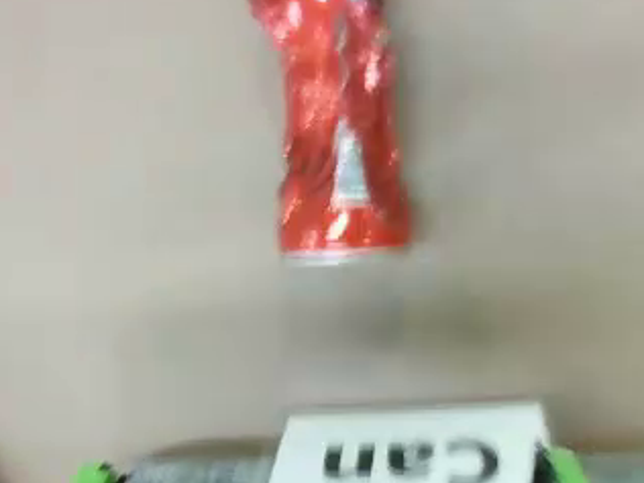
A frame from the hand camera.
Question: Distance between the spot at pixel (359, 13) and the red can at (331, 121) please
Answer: 42 millimetres

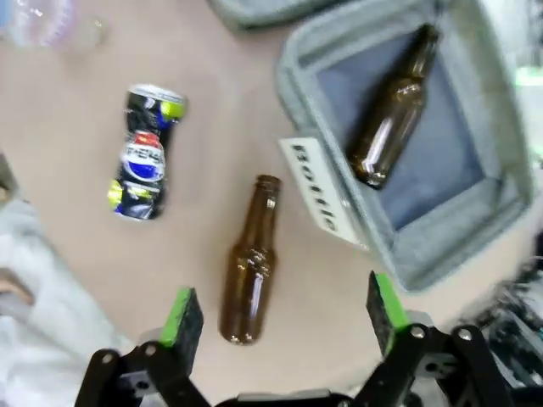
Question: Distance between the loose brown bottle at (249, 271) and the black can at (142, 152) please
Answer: 159 millimetres

